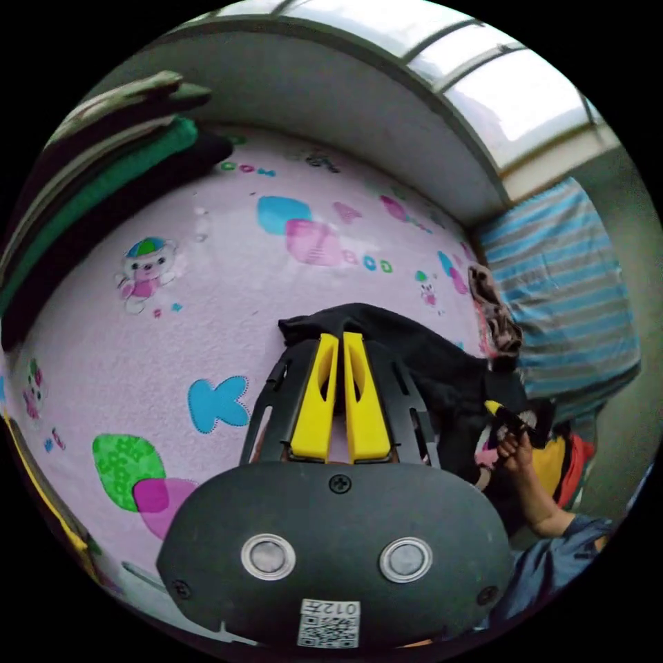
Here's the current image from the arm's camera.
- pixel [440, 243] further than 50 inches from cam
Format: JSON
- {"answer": false}
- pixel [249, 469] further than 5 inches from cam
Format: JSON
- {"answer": false}
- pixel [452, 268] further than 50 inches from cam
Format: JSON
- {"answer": false}
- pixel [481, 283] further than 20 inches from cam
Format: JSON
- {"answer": true}
